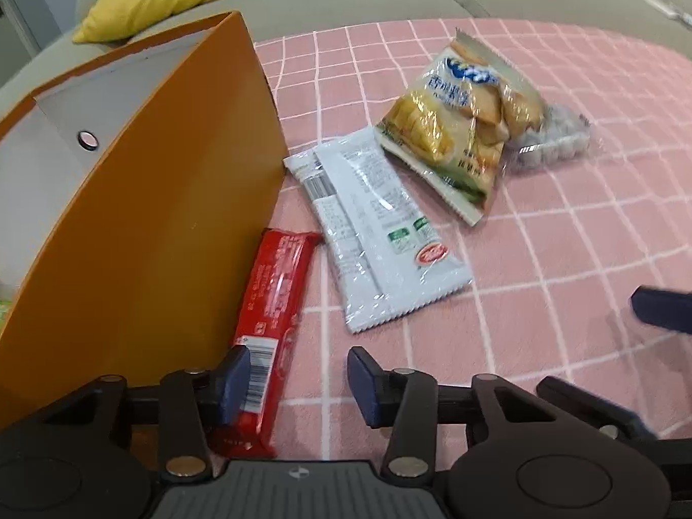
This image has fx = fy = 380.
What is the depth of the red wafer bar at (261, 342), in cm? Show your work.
Actual size ≈ 2.7 cm
Edge pixels: (234, 336), (292, 349)
Size in the image = √((292 - 234)² + (349 - 336)²) = 59 px
Distance from the camera = focal length · actual size / size in the image = 380 · 2.7 / 59 = 17.4 cm
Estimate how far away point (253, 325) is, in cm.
17.1
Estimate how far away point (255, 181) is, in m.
0.207
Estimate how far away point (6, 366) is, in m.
0.070
